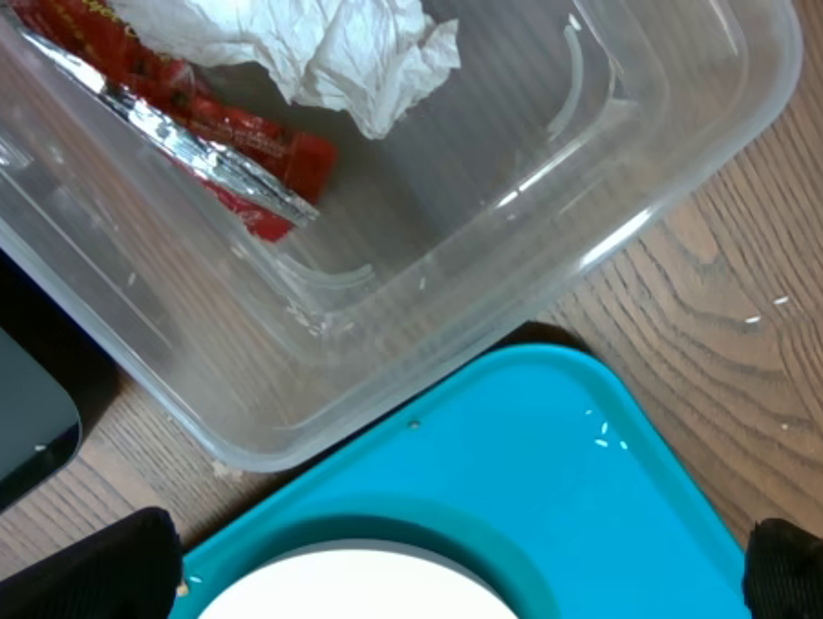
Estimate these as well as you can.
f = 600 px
Question: How far are the pincers' tips from the red wrapper located at (266,138) in inches?
Answer: 6.7 inches

